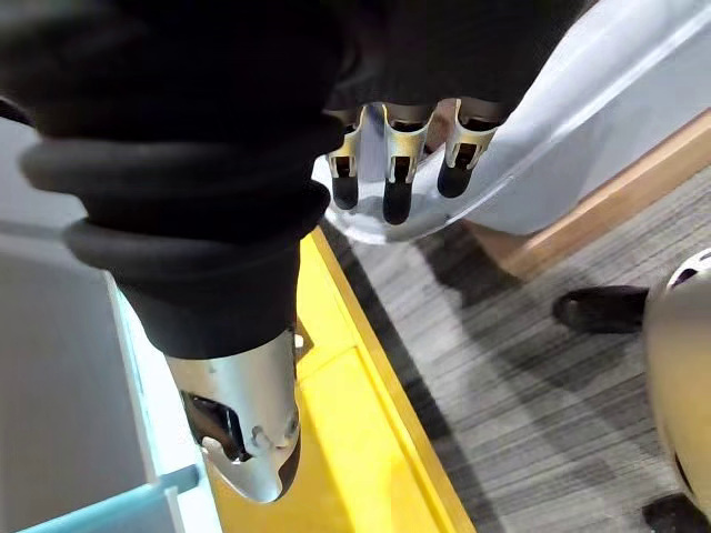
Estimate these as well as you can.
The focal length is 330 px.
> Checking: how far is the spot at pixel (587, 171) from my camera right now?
31.1 cm
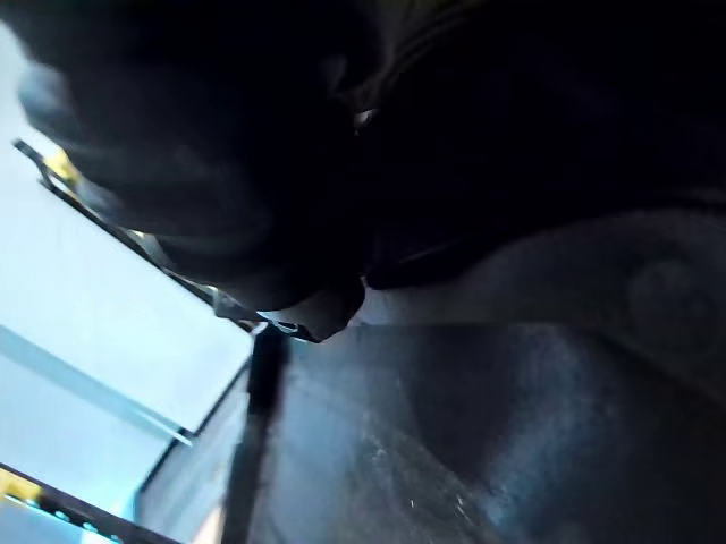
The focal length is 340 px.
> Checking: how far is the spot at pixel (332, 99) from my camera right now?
6.0 cm
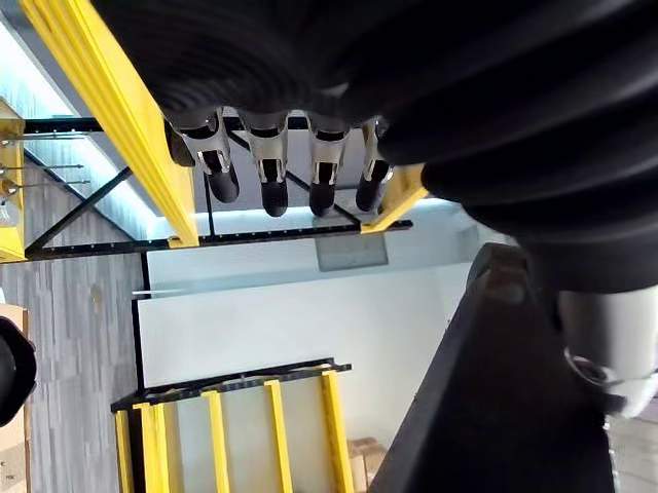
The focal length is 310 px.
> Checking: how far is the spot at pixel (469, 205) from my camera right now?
8.0 cm
